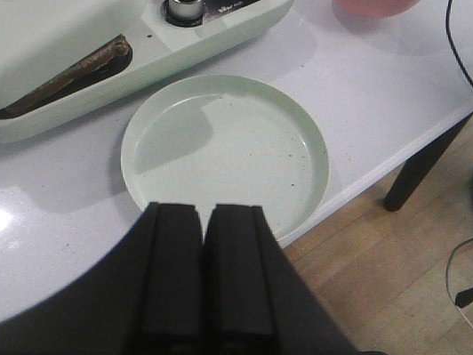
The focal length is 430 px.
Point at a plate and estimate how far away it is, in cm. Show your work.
Position in the image: (212, 140)
Endpoints: (126, 132), (328, 171)
Apparent span = √((328 − 126)² + (171 − 132)²) = 206 px
Actual span ≈ 18.4 cm
Depth = focal length × actual span ÷ apparent span = 430 × 18.4 ÷ 206 = 38.4 cm
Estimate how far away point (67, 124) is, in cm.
41.8
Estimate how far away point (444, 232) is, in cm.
123.3
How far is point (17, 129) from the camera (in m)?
0.354
